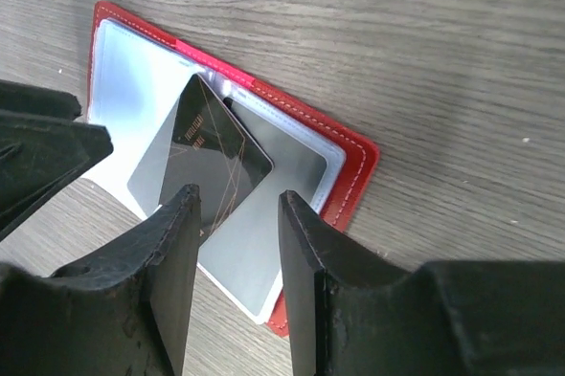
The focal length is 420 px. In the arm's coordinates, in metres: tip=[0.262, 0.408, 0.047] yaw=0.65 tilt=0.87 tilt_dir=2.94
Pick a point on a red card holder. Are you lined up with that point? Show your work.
Red card holder: at (361, 149)
Where the gripper would land if lowered vertically: (283, 177)
Offset right in the picture ≈ 0.033 m
Offset up in the picture ≈ 0.017 m
Picture right, in the arm's axes = (cos(yaw), sin(yaw)) = (cos(0.65), sin(0.65)) = (0.796, 0.605)
Picture up, in the arm's axes = (-sin(yaw), cos(yaw)) = (-0.605, 0.796)
Move = offset right × picture right + offset up × picture up = 0.033 × (0.796, 0.605) + 0.017 × (-0.605, 0.796) = (0.016, 0.033) m
New position = tip + move = (0.262, 0.408) + (0.016, 0.033) = (0.278, 0.441) m
Distance to move = √(0.016² + 0.033²) = 0.037 m
Lined up (within 0.02 m)? 0.037 ≥ 0.02, so no
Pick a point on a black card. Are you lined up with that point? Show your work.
Black card: at (217, 160)
Where the gripper would land if lowered vertically: (283, 177)
Offset right in the picture ≈ -0.034 m
Offset up in the picture ≈ 0.002 m
Picture right, in the arm's axes = (cos(yaw), sin(yaw)) = (cos(0.65), sin(0.65)) = (0.796, 0.605)
Picture up, in the arm's axes = (-sin(yaw), cos(yaw)) = (-0.605, 0.796)
Move = offset right × picture right + offset up × picture up = -0.034 × (0.796, 0.605) + 0.002 × (-0.605, 0.796) = (-0.028, -0.019) m
New position = tip + move = (0.262, 0.408) + (-0.028, -0.019) = (0.234, 0.389) m
Distance to move = √((-0.028)² + (-0.019)²) = 0.034 m
Lined up (within 0.02 m)? 0.034 ≥ 0.02, so no
